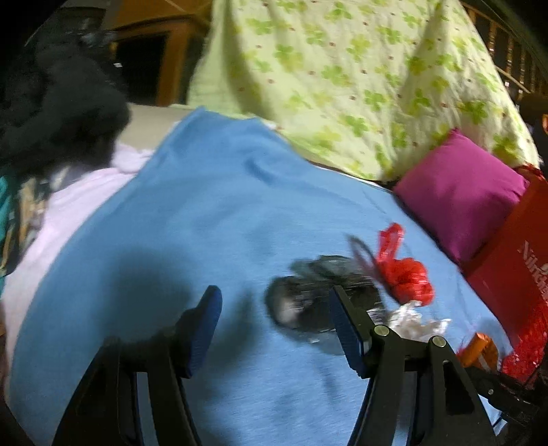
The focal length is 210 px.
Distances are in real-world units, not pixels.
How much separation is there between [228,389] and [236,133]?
0.47m

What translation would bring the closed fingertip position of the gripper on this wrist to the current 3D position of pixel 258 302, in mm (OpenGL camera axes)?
(-15, -33, -74)

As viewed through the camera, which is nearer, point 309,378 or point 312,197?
point 309,378

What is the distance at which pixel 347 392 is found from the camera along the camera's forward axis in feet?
0.47

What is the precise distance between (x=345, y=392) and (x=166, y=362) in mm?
169

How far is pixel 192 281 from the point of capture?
20.1 centimetres

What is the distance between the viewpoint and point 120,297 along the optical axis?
15.9 centimetres

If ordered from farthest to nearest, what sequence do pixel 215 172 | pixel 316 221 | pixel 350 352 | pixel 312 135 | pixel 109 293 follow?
pixel 312 135, pixel 215 172, pixel 316 221, pixel 109 293, pixel 350 352

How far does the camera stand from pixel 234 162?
416 mm

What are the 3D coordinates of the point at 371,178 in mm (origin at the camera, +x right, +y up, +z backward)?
(371, 212, -715)

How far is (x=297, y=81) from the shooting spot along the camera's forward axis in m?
0.64

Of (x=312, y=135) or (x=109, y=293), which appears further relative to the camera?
(x=312, y=135)

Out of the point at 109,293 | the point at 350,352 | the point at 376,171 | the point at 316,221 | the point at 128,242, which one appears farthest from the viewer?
the point at 376,171

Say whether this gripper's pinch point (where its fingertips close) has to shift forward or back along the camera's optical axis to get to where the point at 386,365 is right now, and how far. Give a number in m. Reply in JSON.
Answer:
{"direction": "back", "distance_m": 0.077}

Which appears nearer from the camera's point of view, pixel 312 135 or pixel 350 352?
pixel 350 352

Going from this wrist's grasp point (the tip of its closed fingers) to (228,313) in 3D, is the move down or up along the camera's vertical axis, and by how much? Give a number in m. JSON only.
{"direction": "down", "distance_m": 0.040}

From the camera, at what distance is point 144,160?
35.7 cm

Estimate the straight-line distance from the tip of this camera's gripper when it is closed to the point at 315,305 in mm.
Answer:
64

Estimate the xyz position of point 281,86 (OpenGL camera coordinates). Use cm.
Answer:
(2.7, 51.4, -60.1)

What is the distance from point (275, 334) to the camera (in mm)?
181

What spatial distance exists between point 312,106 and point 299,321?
75.4 centimetres

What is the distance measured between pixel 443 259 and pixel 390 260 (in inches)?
10.68

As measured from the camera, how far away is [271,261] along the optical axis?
9.85 inches

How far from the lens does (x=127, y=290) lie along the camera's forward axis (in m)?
0.17

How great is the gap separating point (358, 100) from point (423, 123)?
28.6cm

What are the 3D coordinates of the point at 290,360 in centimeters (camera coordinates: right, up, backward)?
(1.5, -11.2, -16.4)

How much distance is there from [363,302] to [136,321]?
208mm
